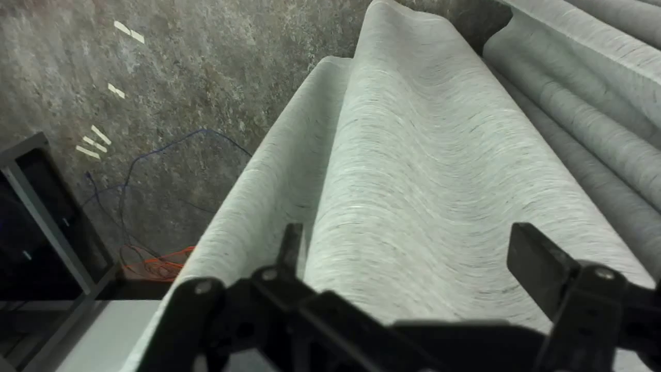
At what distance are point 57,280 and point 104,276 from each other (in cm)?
21.1

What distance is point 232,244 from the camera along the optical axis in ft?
1.285

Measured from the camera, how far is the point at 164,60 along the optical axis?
146.8cm

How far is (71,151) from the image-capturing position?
1761mm

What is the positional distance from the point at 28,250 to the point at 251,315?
2187 millimetres

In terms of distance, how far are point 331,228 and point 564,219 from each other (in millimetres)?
208

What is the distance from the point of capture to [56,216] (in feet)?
5.926

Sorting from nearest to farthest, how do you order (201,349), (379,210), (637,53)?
(201,349) < (379,210) < (637,53)

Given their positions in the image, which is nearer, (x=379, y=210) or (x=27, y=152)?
(x=379, y=210)

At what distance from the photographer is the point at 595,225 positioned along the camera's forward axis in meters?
0.324

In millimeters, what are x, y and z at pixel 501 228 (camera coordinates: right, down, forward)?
(170, 41, 381)

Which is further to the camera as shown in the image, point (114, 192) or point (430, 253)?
point (114, 192)

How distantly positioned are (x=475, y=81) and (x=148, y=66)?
131.3 centimetres

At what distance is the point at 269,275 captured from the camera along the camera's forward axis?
0.374 ft

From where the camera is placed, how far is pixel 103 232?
6.583 ft

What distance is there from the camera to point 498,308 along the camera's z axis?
1.039 feet

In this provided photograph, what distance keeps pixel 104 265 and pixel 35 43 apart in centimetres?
113.9

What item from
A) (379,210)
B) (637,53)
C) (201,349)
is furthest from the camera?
(637,53)

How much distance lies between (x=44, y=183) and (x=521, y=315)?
6.848ft

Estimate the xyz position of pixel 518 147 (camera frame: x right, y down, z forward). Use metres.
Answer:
(0.221, -0.048, 0.448)

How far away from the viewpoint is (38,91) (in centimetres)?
161.7

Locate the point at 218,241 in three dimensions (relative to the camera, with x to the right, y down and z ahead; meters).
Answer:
(-0.118, 0.055, 0.393)

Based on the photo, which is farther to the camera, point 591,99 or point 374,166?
point 591,99
